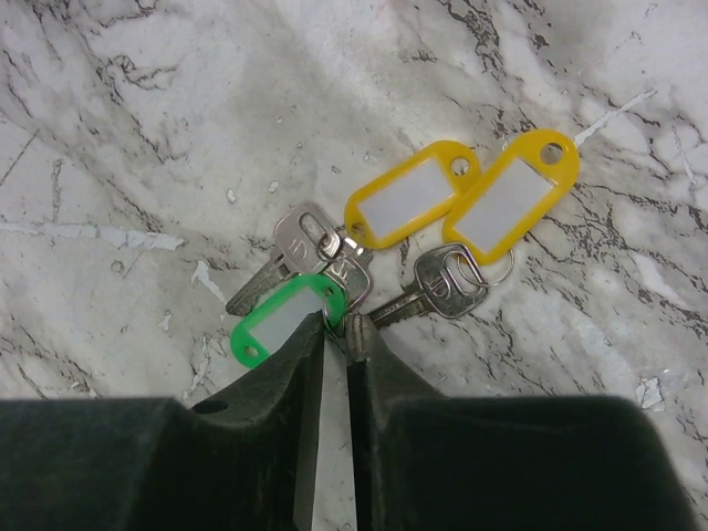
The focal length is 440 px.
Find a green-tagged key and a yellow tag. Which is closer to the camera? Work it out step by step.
Green-tagged key: pixel (263, 331), depth ≈ 15.7 cm
Yellow tag: pixel (537, 168), depth ≈ 12.8 cm
Depths: 12.8 < 15.7
Closer: yellow tag
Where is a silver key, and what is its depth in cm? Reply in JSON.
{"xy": [436, 292], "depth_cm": 14.6}
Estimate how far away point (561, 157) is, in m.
0.127
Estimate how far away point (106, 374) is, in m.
0.181
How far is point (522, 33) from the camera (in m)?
0.136
